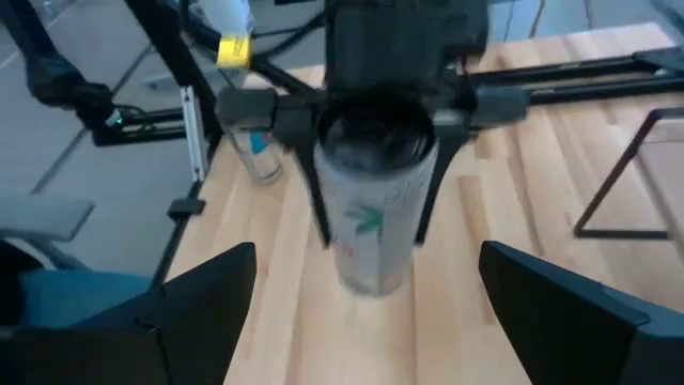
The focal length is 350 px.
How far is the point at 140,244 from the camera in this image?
1.588 meters

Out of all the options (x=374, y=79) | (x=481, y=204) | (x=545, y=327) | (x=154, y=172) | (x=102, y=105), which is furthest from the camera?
(x=154, y=172)

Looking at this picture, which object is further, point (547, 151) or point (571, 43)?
point (571, 43)

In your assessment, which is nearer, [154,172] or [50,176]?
[154,172]

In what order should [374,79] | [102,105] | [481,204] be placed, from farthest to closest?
[102,105]
[481,204]
[374,79]

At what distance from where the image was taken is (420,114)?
0.517ft

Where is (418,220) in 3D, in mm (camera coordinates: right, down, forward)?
(45, 15, 195)

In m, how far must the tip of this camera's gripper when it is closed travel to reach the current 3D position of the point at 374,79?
0.076

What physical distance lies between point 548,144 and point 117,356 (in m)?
0.546

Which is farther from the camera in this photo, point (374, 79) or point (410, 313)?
point (410, 313)

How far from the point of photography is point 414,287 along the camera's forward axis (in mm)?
397

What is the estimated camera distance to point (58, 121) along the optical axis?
242.5cm

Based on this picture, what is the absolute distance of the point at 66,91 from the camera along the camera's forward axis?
0.586m

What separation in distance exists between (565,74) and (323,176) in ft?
1.816

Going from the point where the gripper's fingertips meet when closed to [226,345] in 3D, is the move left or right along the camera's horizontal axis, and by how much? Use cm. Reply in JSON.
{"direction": "left", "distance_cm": 3.8}

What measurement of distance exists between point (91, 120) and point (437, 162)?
0.691 meters

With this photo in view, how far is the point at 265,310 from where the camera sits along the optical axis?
0.416m

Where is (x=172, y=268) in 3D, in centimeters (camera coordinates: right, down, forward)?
(-23.1, 10.3, 48.0)

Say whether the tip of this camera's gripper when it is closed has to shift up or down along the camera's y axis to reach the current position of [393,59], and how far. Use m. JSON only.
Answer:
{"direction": "up", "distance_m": 0.075}

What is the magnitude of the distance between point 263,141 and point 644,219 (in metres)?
0.476

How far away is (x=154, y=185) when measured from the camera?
5.947 ft

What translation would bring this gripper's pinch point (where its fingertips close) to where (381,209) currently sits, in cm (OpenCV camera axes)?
(0.9, -1.2, 5.4)

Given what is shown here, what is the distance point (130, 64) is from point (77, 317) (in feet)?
8.739

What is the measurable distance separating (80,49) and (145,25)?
3.513 m

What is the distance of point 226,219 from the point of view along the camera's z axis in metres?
0.514

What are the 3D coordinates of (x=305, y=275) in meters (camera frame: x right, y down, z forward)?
(-0.041, 0.101, 0.434)

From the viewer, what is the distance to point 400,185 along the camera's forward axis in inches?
5.86
